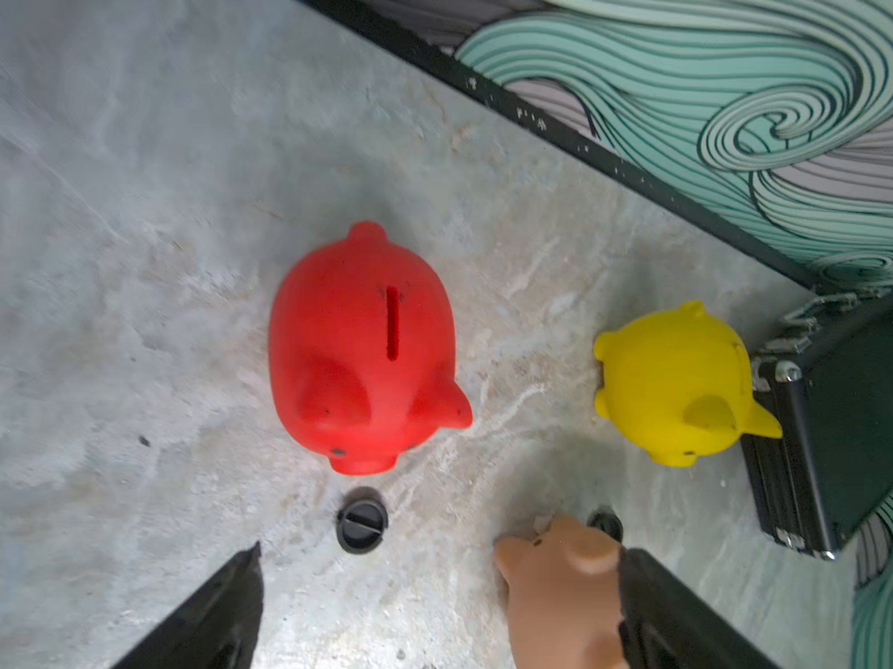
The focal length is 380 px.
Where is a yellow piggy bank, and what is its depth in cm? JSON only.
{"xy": [675, 398], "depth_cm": 27.8}
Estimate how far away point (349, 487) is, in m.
0.266
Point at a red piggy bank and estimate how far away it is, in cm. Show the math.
Position in the image: (361, 324)
Endpoints: (269, 367), (454, 330)
Size in pixels = √((454 − 269)² + (367 − 330)²) = 189 px
Real size ≈ 9.6 cm
Distance from the camera = focal length × real size ÷ size in pixels = 380 × 9.6 ÷ 189 = 19.3 cm
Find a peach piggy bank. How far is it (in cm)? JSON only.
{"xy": [557, 570], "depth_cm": 25.5}
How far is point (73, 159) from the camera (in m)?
0.216
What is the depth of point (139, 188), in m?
0.227
